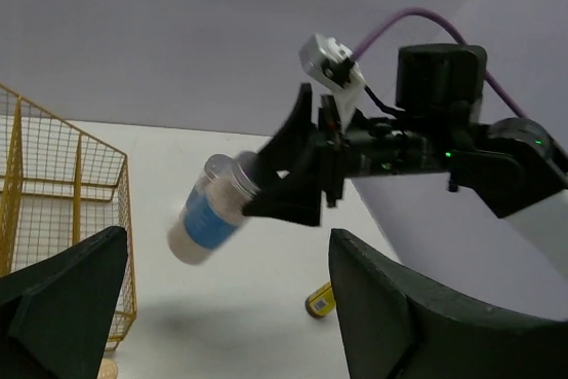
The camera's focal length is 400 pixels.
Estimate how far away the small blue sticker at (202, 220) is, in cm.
45.8
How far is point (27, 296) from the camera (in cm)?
8.2
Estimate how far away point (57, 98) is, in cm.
71.9
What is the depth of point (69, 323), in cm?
10.1
